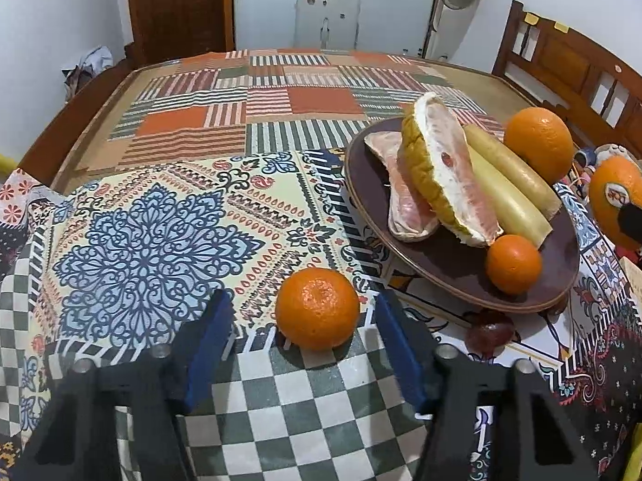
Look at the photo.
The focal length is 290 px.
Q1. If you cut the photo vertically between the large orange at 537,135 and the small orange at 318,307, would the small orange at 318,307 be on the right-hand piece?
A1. no

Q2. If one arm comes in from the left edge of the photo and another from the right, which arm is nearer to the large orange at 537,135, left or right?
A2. right

